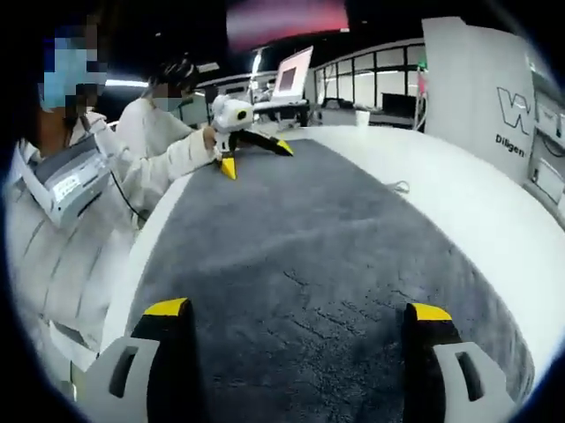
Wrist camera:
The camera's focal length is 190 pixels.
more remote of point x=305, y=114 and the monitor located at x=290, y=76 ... point x=305, y=114
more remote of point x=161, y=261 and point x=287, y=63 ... point x=287, y=63
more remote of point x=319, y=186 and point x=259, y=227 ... point x=319, y=186
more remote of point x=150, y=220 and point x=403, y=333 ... point x=150, y=220
